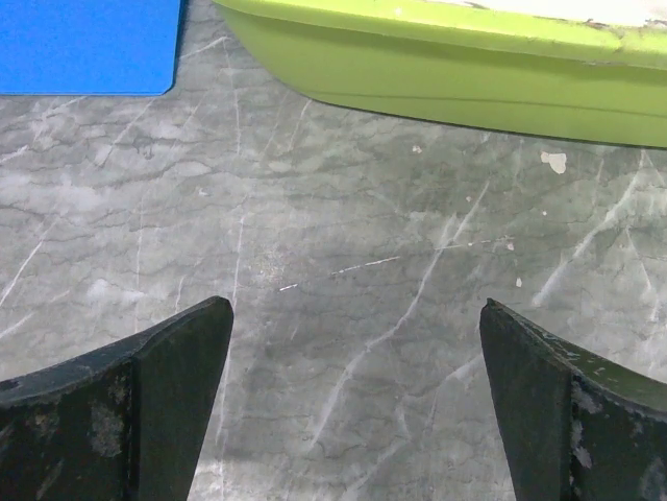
If I'm looking through this camera, how far away is the spot at (349, 40)?
(A) 10.2 cm
(B) 14.8 cm
Answer: (B)
The blue mat at (50, 44): more than 15 cm from the lens or not?
(A) Yes
(B) No
Answer: (A)
Say whether the spot at (136, 377) is located less than 5 cm from the camera that shot this.
(A) Yes
(B) No
Answer: (B)
If you measured from the camera, would the spot at (128, 377) or the spot at (369, 332) be closer?
(A) the spot at (369, 332)
(B) the spot at (128, 377)
Answer: (B)
Looking at this photo, is the spot at (350, 49) farther from the camera than the spot at (217, 141)?
(A) No
(B) Yes
Answer: (A)
What's the distance from my viewpoint to the spot at (336, 255)?
(A) 19.0 cm
(B) 11.1 cm
(C) 6.5 cm
(D) 3.8 cm
Answer: (A)
If I drew a straight line from the spot at (128, 377) to the blue mat at (50, 44), how long would it be?
(A) 21.7 cm
(B) 47.7 cm
Answer: (A)
